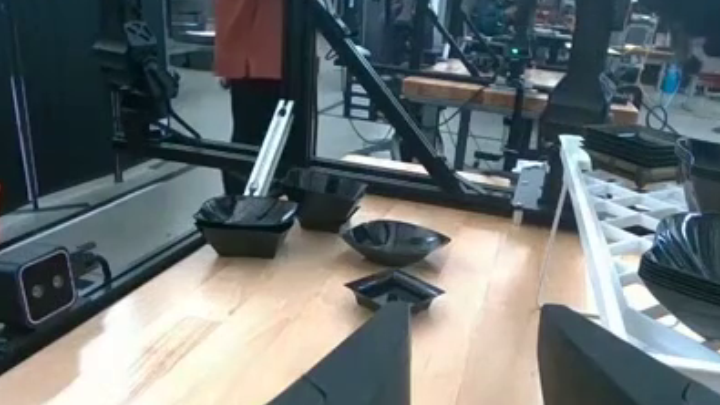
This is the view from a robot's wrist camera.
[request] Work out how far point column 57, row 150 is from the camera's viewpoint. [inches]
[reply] 109.0 inches
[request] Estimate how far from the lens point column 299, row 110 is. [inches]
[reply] 31.8 inches
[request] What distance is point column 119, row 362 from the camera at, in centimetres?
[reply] 40.7 centimetres
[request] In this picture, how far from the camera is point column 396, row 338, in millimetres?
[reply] 87 millimetres
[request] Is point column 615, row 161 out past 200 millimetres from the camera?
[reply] Yes
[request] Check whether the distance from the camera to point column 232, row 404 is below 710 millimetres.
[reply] Yes
